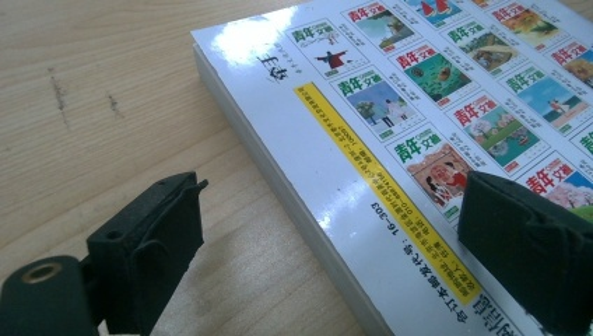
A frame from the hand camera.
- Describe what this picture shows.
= A thick book or magazine with rows of small colourful cover pictures and Chinese text lies on a light wooden table, between two dark gripper fingers.
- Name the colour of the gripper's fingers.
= Black
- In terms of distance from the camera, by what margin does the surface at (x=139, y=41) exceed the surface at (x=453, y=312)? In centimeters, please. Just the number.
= 7.5
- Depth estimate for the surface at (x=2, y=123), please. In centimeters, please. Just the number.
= 13.5
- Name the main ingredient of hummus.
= Chickpeas
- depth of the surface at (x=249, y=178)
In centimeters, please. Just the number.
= 12.8
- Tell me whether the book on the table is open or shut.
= Shut
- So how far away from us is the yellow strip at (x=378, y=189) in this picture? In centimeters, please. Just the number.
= 10.4
